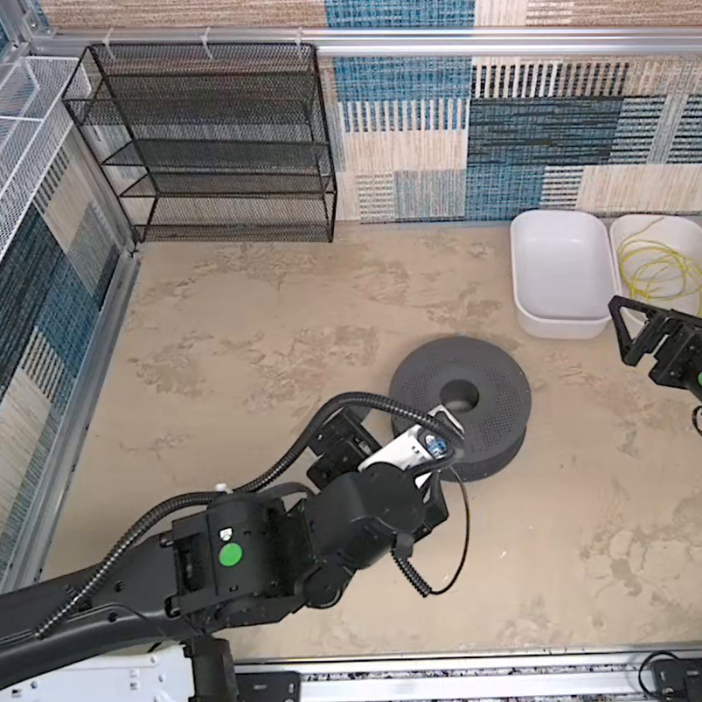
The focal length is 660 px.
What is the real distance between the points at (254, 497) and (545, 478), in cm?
53.1
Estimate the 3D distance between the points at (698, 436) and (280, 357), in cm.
64.0
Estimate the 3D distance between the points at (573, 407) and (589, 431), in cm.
4.7
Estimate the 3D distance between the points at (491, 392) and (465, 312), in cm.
20.5
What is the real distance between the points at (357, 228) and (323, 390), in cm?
36.8
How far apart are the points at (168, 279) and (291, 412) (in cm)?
36.3
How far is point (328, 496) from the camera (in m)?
0.468
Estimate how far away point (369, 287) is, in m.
1.153
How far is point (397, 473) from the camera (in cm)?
49.9
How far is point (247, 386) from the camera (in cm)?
101.9
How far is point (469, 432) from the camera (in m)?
0.891
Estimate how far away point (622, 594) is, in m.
0.824
